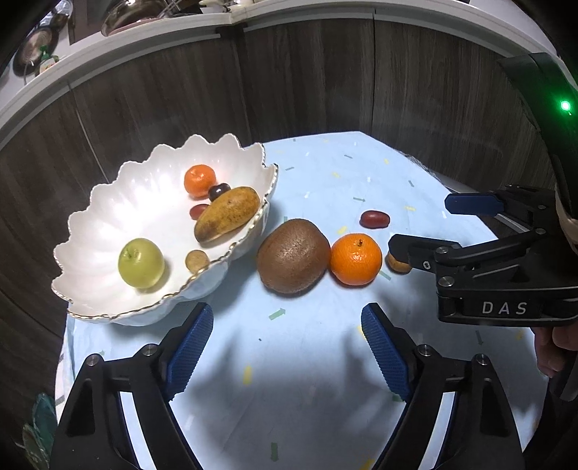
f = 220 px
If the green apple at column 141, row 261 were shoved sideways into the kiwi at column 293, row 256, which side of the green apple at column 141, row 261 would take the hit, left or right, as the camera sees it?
Right
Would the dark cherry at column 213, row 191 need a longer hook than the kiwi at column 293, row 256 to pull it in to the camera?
Yes
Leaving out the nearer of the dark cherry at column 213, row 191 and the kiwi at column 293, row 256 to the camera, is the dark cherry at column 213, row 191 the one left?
Yes
